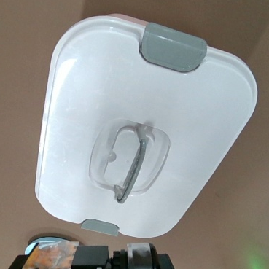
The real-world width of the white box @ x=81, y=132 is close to 0.236m.
